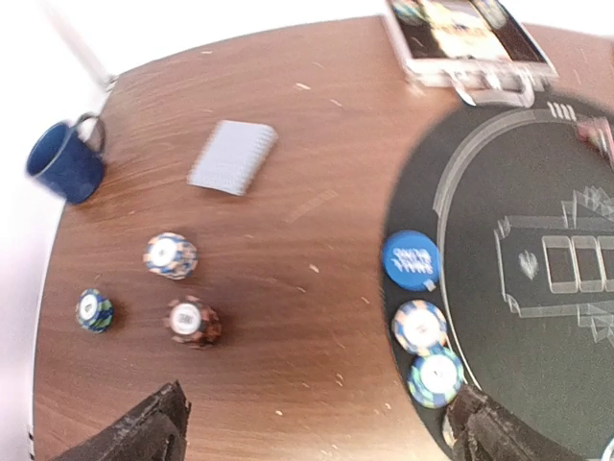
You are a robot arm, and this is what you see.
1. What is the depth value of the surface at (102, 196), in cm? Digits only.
36
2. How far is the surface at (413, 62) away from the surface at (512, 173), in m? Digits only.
0.17
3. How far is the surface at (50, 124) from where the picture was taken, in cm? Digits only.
40
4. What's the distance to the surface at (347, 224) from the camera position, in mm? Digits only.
293
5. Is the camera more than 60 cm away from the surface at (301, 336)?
no
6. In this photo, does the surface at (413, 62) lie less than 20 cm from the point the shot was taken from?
no
